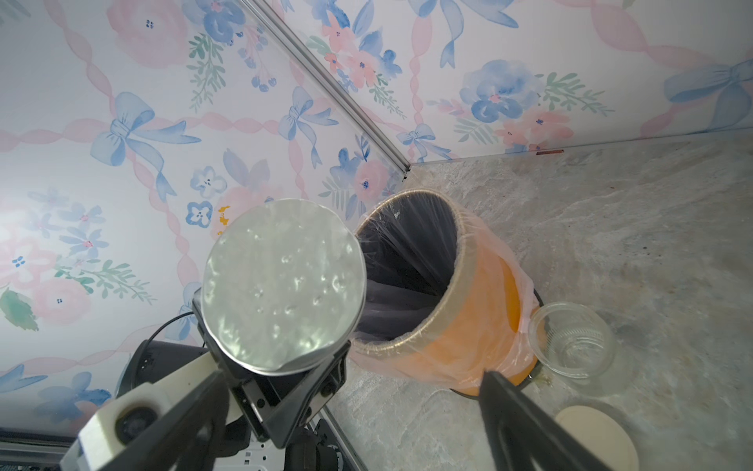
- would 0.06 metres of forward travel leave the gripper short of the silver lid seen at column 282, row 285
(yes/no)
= no
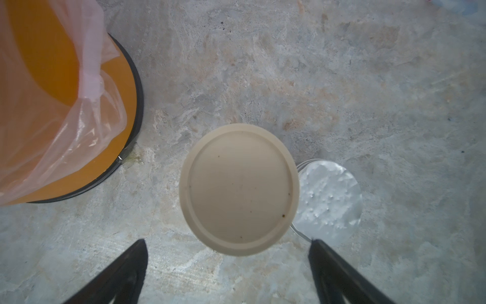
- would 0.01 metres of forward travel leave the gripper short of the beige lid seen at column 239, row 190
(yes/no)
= yes
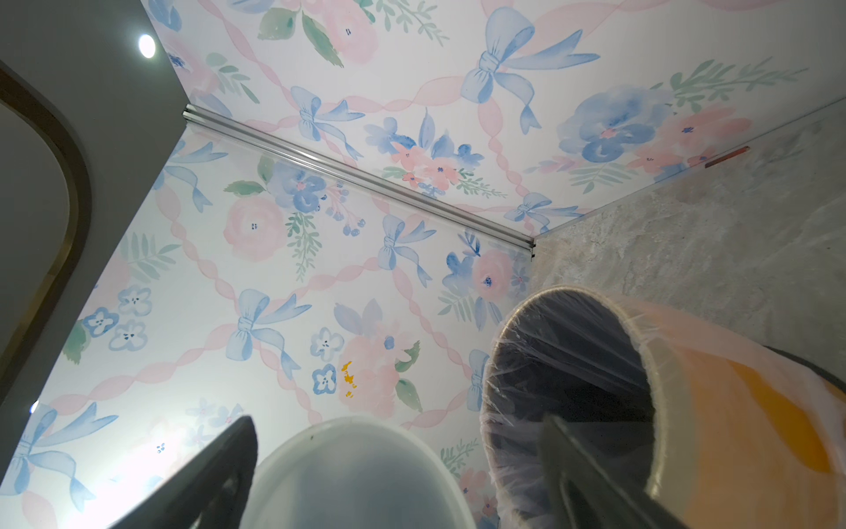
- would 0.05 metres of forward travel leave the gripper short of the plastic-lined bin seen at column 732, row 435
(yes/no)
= yes
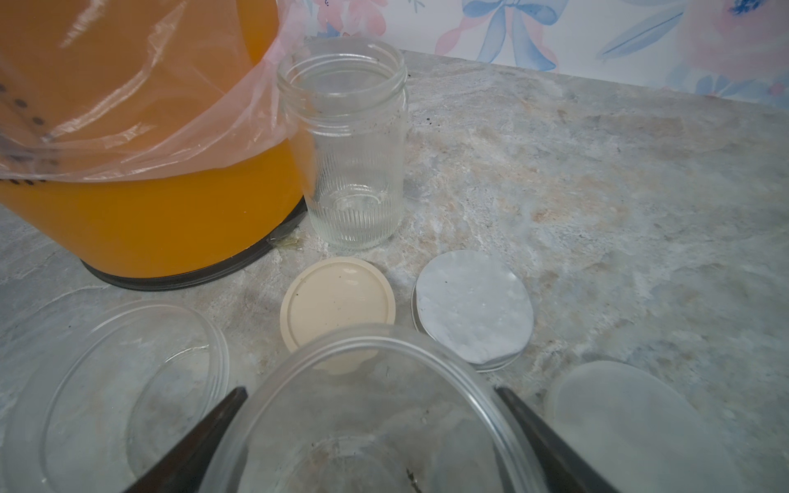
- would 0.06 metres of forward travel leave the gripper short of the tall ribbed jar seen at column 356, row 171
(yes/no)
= yes
